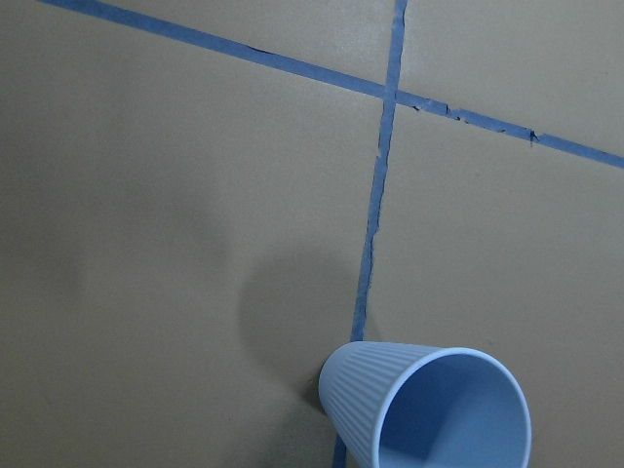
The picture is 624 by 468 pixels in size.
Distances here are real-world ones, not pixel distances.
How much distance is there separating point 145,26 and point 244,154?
3.72 inches

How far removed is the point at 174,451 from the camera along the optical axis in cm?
26.4

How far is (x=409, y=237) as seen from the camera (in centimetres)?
31.9

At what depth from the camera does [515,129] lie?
0.354m

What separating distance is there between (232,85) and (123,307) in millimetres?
150

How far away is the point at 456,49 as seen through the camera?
341mm

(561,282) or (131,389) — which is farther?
(561,282)

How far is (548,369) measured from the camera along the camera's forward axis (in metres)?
0.351

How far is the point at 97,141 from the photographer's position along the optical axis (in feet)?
0.853

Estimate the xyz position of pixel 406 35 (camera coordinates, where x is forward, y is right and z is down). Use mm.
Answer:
(328, 68, -145)

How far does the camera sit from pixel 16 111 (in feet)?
0.812

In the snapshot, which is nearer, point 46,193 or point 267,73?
point 46,193

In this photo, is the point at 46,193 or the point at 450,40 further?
the point at 450,40

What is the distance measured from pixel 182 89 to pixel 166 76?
0.039 feet

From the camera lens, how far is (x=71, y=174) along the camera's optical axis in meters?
0.255

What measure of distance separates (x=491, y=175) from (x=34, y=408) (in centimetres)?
33.3

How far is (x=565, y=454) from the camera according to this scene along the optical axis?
0.351 metres

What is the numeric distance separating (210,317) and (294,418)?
0.084m

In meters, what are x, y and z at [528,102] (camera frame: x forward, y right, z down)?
(0.359, 0.172, -0.106)

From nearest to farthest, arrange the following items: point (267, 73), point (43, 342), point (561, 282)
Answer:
point (43, 342)
point (267, 73)
point (561, 282)

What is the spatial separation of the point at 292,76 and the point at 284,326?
16.3 cm

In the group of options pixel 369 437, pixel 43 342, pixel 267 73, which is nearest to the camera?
pixel 369 437

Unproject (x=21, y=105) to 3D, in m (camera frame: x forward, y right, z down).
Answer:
(0.249, -0.160, -0.072)
